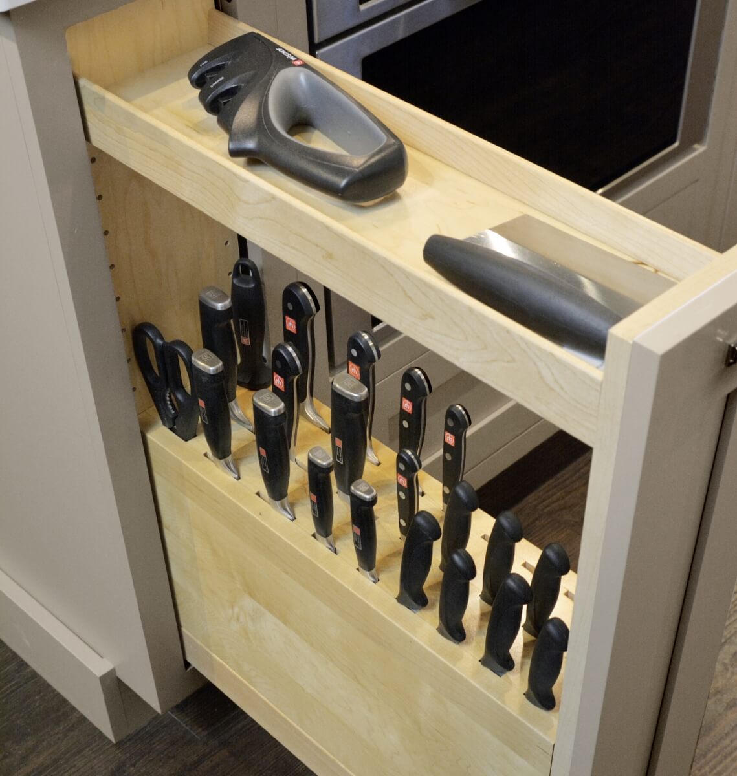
(1) Longest side of the black knife handle at (x=249, y=323) — how long? (in m)
Solution: Around 0.12 m, longest side.
(2) What's the grasp width for the knife sharpener at (x=290, y=102)? (in m)
Solution: 0.08 m wide.
(3) From the knife sharpener at (x=290, y=102), how far is the knife at (x=303, y=341)? (in m)
Solution: approx 0.22 m
(4) Ignore everything else; how wide is the black knife handle at (x=249, y=323)? (in m)
Solution: Maybe 0.03 m.
